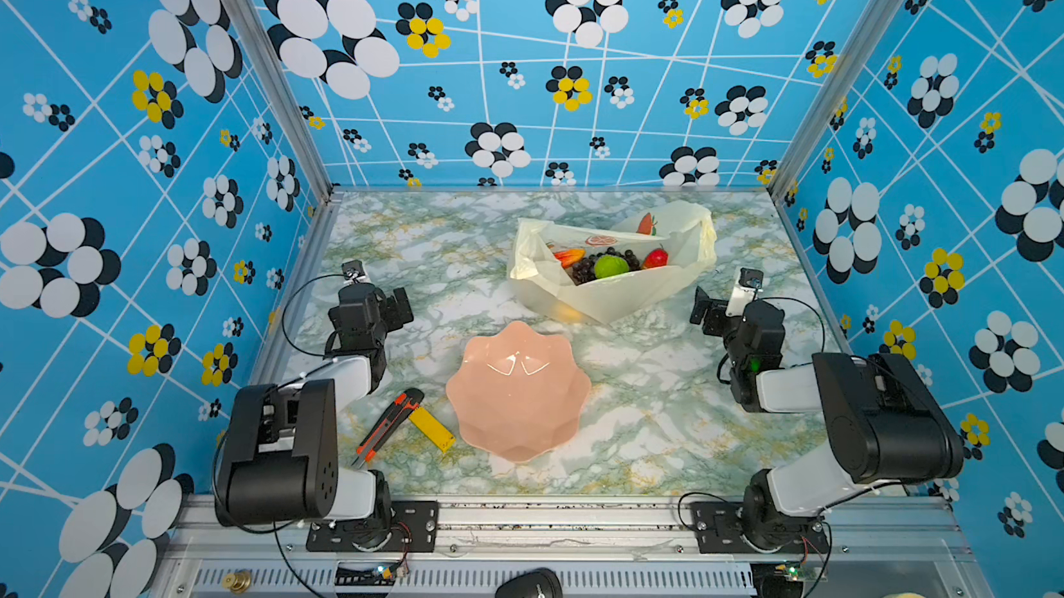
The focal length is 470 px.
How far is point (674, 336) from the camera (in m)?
0.966
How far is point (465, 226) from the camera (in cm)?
115.4
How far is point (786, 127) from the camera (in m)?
1.123
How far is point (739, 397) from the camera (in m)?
0.718
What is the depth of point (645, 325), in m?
0.985
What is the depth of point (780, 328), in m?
0.714
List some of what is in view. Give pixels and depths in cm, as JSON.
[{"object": "red black utility knife", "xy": [409, 400], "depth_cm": 87.4}]
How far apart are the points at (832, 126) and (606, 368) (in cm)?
74.0
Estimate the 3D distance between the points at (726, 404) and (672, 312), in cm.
20.3
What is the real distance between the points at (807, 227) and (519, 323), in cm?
76.1
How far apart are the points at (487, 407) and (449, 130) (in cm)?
63.2
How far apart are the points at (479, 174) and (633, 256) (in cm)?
45.0
